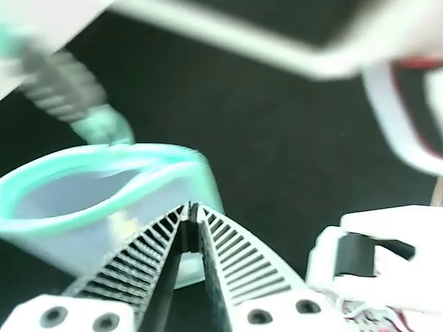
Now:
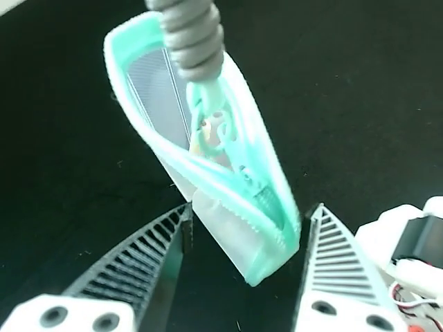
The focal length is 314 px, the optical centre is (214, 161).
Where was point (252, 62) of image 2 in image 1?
[172, 131]
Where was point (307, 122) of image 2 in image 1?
[231, 168]
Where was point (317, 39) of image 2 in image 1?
[221, 98]
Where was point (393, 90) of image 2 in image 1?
[294, 121]
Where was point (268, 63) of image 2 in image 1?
[186, 128]
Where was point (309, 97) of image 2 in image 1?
[227, 147]
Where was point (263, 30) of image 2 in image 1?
[175, 102]
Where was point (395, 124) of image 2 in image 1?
[303, 148]
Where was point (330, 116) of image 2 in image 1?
[249, 157]
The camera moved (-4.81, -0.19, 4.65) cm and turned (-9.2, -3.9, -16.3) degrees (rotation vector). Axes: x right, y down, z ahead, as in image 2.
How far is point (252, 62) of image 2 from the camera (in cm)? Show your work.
Match in image 1: (172, 131)
Lens distortion: small
Corrected for the turn = (172, 131) rotated by (9.2, 3.9, 16.3) degrees = (210, 72)
Disparity in x = 210 − 252 = -42 px
Pixels from centre = 210 − 214 = -4 px
Depth = (focal length × move right − pixels from centre × move ahead) / disparity = (314 × (-4.81) − (-4) × 4.65) / (-42) = (-1510.34 − (-18.6)) / (-42) = -1491.74 / (-42) = 35.5 cm
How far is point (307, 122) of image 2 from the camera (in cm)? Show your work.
Match in image 1: (231, 168)
Lens distortion: small
Corrected for the turn = (231, 168) rotated by (9.2, 3.9, 16.3) degrees = (257, 126)
Disparity in x = 257 − 307 = -50 px
Pixels from centre = 257 − 214 = 43 px
Depth = (focal length × move right − pixels from centre × move ahead) / disparity = (314 × (-4.81) − 43 × 4.65) / (-50) = (-1510.34 − 199.95) / (-50) = -1710.29 / (-50) = 34.2 cm
